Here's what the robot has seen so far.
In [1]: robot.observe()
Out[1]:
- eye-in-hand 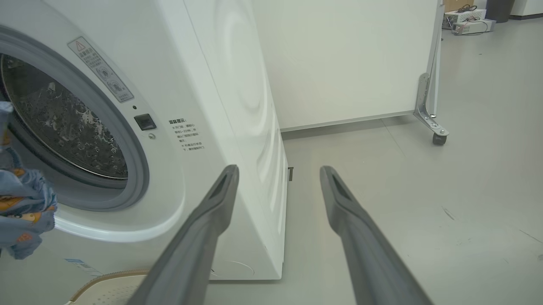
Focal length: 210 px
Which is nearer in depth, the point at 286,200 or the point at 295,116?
The point at 286,200
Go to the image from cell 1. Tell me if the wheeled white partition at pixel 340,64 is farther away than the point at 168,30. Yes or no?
Yes
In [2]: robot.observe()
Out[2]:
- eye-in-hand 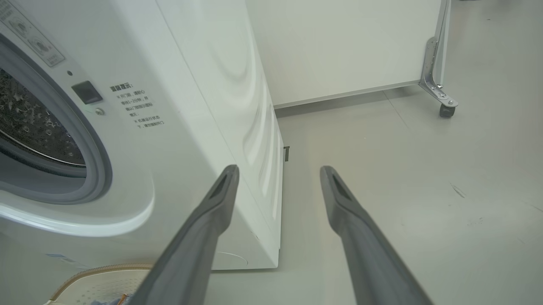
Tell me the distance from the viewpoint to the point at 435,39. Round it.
~68 cm
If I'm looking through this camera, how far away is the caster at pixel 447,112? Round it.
~67 cm
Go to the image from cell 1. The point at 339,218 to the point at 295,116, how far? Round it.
~83 cm
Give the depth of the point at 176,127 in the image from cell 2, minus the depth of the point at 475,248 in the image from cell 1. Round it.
-25 cm
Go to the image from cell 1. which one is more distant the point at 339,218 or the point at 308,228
The point at 308,228
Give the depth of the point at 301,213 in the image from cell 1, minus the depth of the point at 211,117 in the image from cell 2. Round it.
40 cm
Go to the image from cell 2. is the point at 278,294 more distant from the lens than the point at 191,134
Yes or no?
Yes
